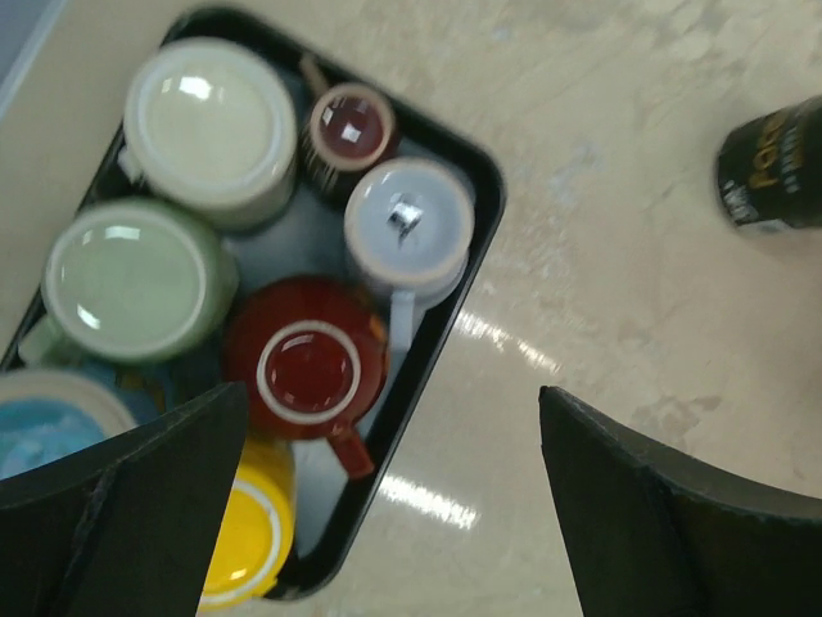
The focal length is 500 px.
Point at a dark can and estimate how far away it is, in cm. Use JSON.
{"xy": [768, 161], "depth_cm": 37.5}
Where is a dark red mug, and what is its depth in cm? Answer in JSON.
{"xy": [306, 346], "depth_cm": 27.0}
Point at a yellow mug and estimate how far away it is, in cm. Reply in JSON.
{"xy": [254, 539], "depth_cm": 26.6}
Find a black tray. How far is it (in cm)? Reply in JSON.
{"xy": [335, 501], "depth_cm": 36.2}
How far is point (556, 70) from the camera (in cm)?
38.3
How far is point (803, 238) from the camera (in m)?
0.452
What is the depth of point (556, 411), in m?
0.130
